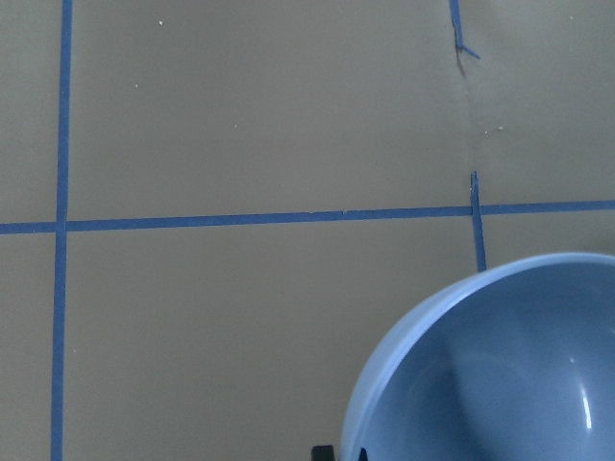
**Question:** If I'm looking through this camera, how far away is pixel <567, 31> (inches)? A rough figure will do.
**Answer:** 19

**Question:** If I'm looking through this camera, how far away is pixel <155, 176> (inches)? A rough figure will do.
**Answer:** 17

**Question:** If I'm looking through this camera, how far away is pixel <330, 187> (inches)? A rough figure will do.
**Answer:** 17

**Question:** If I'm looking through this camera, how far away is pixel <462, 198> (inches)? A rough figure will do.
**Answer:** 18

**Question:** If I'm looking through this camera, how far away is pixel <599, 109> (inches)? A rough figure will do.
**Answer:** 19

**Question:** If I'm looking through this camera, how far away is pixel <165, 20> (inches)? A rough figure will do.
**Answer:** 18

